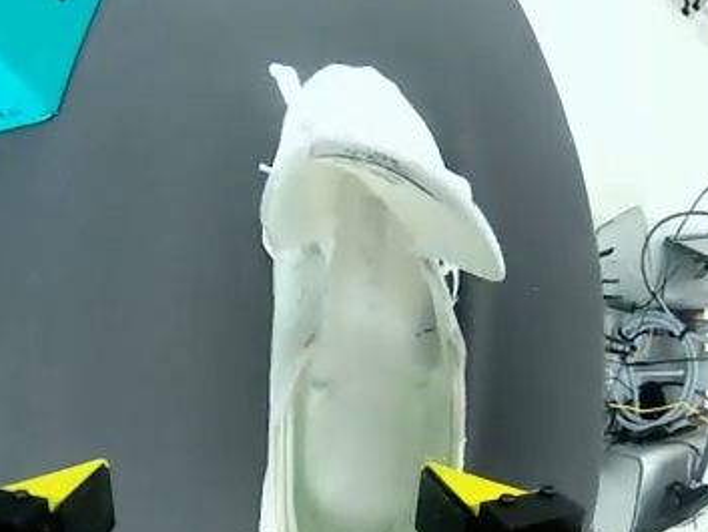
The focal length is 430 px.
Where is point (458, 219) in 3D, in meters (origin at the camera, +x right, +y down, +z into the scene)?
(0.025, -0.011, 0.096)

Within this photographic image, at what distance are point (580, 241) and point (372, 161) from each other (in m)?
0.252

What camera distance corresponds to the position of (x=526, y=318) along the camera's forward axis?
0.259m

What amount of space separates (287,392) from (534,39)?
1.239 feet

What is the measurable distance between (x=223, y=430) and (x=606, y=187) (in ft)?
4.704

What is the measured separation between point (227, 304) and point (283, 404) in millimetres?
109

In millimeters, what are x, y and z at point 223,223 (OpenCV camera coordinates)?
(-79, -27, 251)

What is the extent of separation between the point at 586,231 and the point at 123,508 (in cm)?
37.0

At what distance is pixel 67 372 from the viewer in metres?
0.216

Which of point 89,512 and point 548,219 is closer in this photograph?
point 89,512

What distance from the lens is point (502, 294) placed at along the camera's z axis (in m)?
0.261

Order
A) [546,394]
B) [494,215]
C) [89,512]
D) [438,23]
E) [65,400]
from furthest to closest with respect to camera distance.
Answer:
[438,23]
[494,215]
[546,394]
[65,400]
[89,512]

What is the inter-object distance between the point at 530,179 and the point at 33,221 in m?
0.360

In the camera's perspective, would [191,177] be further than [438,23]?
No

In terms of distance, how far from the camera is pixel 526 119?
30.1 centimetres

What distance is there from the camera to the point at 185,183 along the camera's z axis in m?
0.256

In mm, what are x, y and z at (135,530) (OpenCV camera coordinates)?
(-128, 163, 196)

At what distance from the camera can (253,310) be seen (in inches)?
9.44

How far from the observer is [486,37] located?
32.1 centimetres

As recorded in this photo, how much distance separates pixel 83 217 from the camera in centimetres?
24.3

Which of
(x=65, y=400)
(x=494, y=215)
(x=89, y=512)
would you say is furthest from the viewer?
(x=494, y=215)

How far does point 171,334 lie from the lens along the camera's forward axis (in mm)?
231

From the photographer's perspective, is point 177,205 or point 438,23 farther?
point 438,23
